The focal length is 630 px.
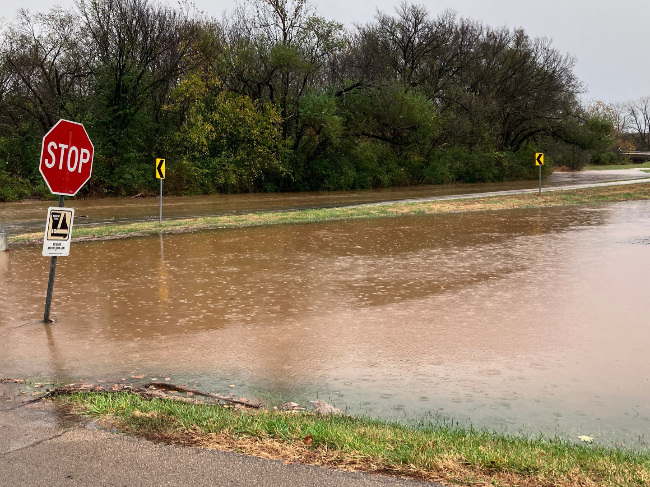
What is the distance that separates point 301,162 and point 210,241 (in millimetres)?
25532

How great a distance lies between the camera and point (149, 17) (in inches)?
1494

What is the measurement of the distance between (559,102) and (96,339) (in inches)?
2061

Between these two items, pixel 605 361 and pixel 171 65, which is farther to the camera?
pixel 171 65

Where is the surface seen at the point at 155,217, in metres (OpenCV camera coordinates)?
(-6.55, -1.01, 24.19)

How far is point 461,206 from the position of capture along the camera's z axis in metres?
25.9

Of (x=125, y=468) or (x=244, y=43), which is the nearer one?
(x=125, y=468)

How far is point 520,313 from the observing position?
337 inches

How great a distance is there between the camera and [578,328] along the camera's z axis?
782cm

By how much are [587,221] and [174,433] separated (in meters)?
19.1

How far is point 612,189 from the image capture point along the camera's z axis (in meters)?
34.5

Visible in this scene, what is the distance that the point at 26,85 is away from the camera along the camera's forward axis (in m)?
37.7

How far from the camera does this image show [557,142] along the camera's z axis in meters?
62.5

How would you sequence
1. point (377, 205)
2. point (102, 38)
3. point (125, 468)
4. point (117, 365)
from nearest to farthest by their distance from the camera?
point (125, 468)
point (117, 365)
point (377, 205)
point (102, 38)

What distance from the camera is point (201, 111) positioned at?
36733 mm

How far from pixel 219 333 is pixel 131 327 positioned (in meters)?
1.19

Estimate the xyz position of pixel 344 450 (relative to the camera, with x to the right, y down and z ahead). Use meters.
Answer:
(0.12, 1.32, 4.02)

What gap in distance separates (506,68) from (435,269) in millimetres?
46605

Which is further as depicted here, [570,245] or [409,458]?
[570,245]

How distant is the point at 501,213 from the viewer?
24248mm

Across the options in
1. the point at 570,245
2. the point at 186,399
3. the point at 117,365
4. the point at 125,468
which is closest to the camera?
the point at 125,468

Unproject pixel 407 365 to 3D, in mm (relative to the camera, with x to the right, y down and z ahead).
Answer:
(840, 1237, 6458)

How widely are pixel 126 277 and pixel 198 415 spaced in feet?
23.6
